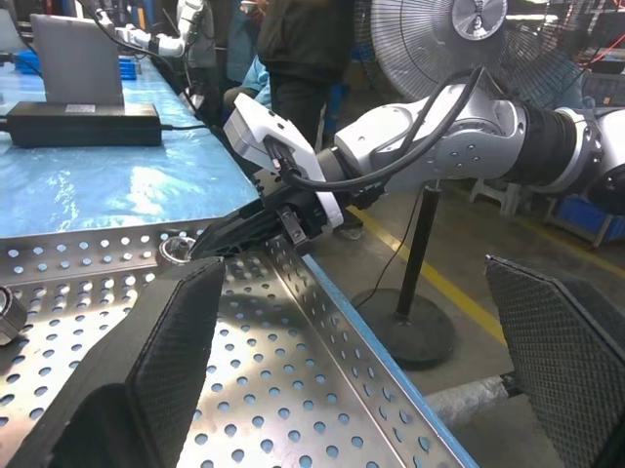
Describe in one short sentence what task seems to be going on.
A robot arm seems to be handling a small metal ring-shaped part at a perforated metal tray.

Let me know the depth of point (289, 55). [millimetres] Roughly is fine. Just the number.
1056

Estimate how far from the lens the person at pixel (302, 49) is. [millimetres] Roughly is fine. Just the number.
1043

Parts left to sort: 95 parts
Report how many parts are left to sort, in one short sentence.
There are 95 parts left to sort.

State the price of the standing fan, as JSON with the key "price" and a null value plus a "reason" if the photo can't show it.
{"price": null, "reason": "The photo doesn't show what the fan cost."}

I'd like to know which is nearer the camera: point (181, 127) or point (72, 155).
point (72, 155)

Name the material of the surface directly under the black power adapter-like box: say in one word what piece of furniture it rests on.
Table

